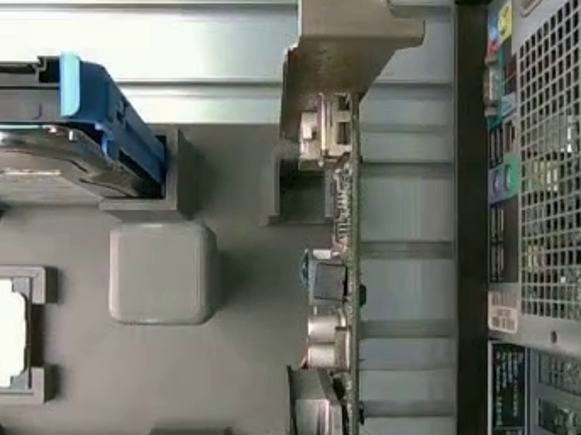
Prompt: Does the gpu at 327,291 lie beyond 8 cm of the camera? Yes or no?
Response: yes

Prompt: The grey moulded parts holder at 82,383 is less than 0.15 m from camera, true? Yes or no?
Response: no

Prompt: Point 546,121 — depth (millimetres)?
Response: 252 mm

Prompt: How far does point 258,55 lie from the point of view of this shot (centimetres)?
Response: 33.8 cm

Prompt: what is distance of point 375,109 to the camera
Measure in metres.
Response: 0.335 m

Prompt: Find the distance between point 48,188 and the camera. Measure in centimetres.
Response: 26.1 cm

